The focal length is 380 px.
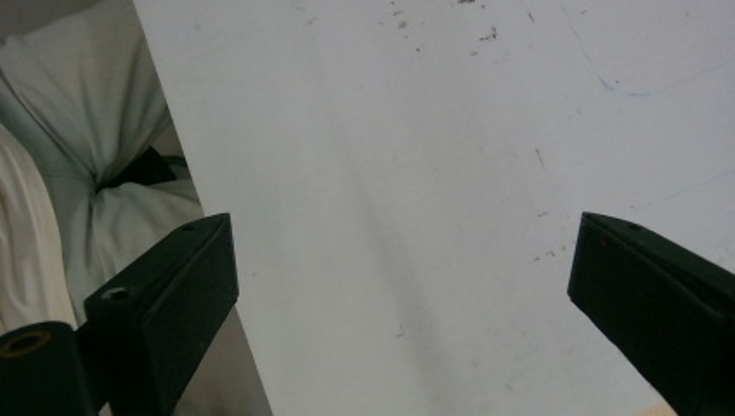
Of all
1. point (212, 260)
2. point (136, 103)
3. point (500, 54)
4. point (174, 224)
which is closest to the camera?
point (212, 260)

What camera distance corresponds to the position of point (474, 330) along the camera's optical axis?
25.7 cm

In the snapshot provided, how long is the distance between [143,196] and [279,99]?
242 millimetres

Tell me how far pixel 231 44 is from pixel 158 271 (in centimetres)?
25.9

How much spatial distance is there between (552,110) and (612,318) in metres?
0.23

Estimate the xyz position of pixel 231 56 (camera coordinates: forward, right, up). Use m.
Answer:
(0.280, -0.101, 0.113)

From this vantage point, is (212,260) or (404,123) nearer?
(212,260)

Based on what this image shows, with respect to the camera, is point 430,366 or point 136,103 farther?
point 136,103

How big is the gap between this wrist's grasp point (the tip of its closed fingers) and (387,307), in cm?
16.0

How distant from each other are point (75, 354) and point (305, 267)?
21.0 cm

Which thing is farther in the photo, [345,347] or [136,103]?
[136,103]

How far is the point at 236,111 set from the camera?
10.86 inches

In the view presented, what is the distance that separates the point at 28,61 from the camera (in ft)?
1.31

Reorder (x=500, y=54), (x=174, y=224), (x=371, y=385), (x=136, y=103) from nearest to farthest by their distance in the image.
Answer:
(x=371, y=385) < (x=500, y=54) < (x=174, y=224) < (x=136, y=103)

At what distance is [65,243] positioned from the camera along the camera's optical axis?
37.2cm

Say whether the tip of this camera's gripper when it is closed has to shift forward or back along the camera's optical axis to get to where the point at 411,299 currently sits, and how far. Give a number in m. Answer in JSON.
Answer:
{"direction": "forward", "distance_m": 0.147}

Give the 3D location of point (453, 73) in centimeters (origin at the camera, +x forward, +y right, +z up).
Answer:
(27.4, 6.3, 9.8)

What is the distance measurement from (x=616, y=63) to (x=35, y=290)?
1.733ft

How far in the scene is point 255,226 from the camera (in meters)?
0.27

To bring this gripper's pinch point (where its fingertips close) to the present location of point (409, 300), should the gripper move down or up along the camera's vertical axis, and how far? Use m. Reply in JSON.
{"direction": "down", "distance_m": 0.058}

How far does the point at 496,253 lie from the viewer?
0.26m

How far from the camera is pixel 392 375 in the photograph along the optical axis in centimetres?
25.5

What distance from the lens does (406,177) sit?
26.8 centimetres

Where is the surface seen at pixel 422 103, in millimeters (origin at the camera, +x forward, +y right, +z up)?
(273, 40, 76)

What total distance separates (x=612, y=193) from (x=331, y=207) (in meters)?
0.20

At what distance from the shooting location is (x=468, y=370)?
25.4 centimetres

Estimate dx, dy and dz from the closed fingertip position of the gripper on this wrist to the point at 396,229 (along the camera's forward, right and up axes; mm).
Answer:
(152, 12, -9)
